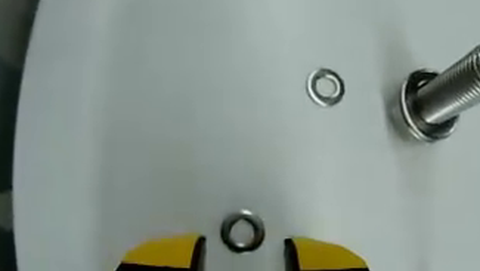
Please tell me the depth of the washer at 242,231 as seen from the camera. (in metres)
0.132 metres
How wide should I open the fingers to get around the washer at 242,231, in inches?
0.8 inches
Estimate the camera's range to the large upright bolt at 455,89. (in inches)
3.9 inches
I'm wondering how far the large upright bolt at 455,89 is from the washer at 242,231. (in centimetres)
10.8 centimetres
